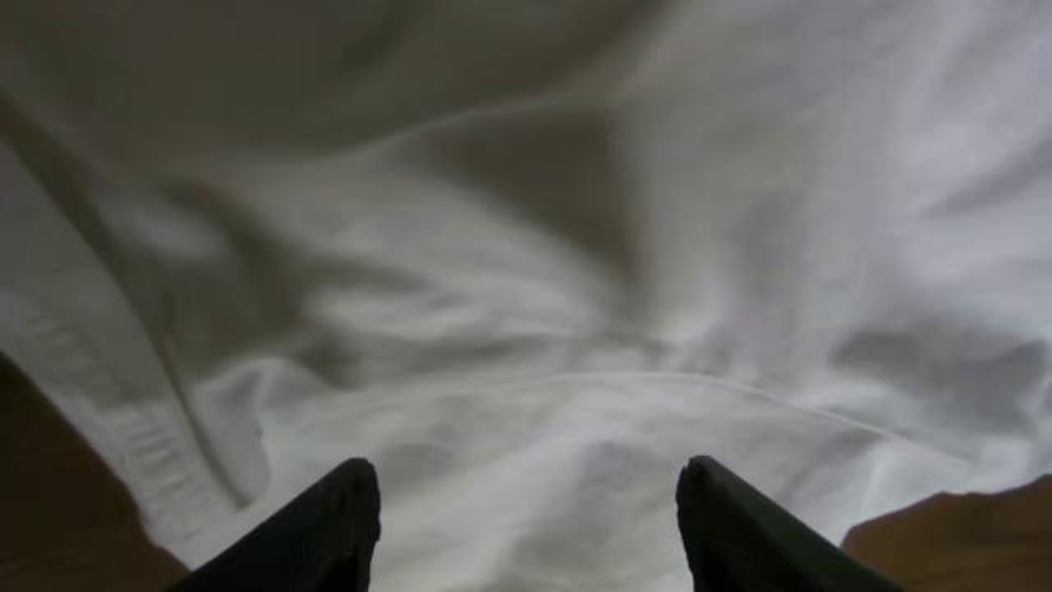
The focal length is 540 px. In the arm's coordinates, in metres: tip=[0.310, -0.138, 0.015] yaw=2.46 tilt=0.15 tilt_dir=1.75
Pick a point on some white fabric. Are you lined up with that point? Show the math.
White fabric: pixel (531, 247)
Where the gripper would land: (513, 398)
Error right in the image: about 0.003 m
Error up in the image: about 0.036 m
Image right, in the arm's axes = (cos(yaw), sin(yaw)) = (cos(2.46), sin(2.46)) = (-0.777, 0.630)
Image up, in the arm's axes = (-sin(yaw), cos(yaw)) = (-0.630, -0.777)
Move = error right * image right + error up * image up = 0.003 * (-0.777, 0.630) + 0.036 * (-0.630, -0.777) = (-0.025, -0.026) m
New position = tip + move = (0.310, -0.138) + (-0.025, -0.026) = (0.285, -0.164) m
Length of the move = sqrt((-0.025)^2 + (-0.026)^2) = 0.036 m
Lined up (within 0.02 m)? 0.036 >= 0.02, so no
